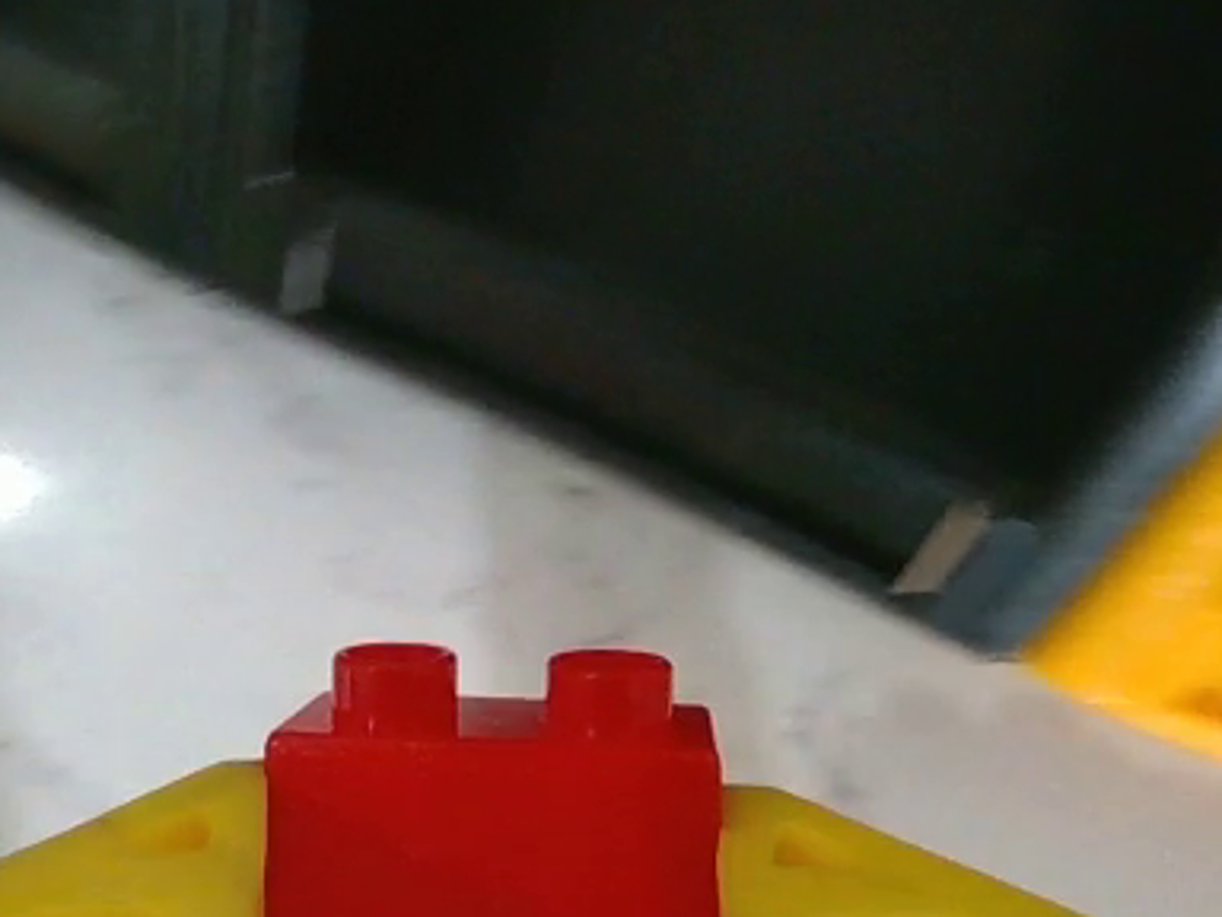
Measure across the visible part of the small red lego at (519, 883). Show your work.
Actual size ~ 2.7 cm
Edge pixels: (265, 883), (717, 883)
Apparent size = 717 - 265 = 452 px
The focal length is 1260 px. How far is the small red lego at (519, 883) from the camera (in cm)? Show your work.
Distance = focal length * actual size / apparent size = 1260 * 2.7 / 452 = 7.5 cm
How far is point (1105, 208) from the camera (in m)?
0.193
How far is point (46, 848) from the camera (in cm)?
7.8
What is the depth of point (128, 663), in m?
0.201
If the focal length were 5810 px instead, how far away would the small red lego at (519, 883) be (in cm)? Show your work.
Distance = focal length * actual size / apparent size = 5810 * 2.7 / 452 = 34.7 cm
